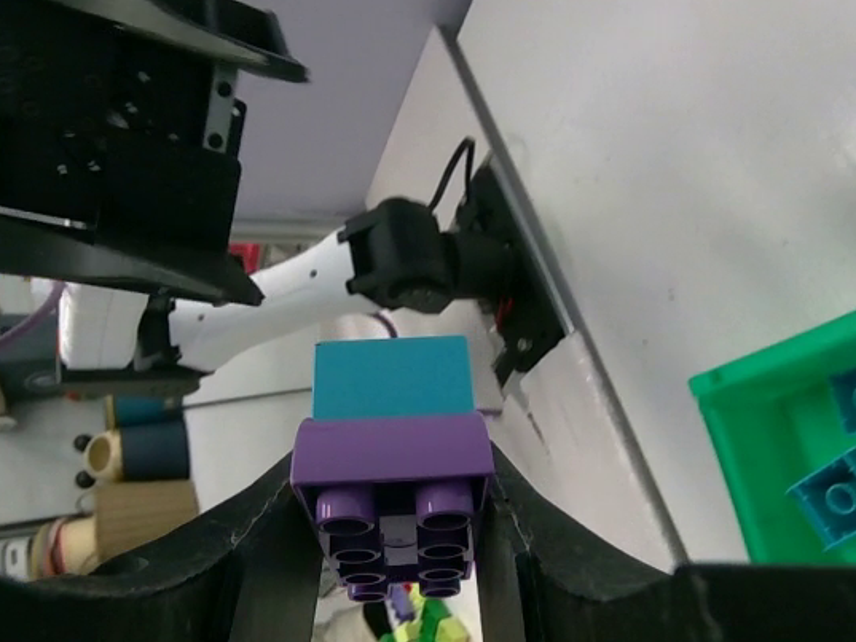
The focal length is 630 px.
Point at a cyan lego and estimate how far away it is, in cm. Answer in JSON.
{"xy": [394, 379], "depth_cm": 12.6}
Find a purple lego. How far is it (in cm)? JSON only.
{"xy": [394, 469], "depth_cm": 10.5}
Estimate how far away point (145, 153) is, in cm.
23.8
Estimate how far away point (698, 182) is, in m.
0.392
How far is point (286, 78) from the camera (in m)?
0.183
